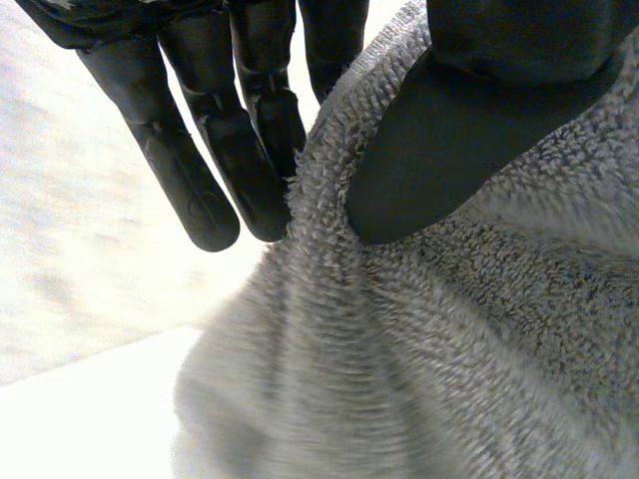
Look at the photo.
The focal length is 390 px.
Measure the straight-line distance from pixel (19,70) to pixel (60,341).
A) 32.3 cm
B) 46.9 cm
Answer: A
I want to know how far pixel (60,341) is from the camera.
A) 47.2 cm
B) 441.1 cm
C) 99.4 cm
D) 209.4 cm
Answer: A
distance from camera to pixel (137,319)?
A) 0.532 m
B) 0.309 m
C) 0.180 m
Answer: A
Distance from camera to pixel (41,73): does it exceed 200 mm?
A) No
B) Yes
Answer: B
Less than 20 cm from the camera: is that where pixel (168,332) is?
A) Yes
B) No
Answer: B
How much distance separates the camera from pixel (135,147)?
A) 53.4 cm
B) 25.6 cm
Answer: A
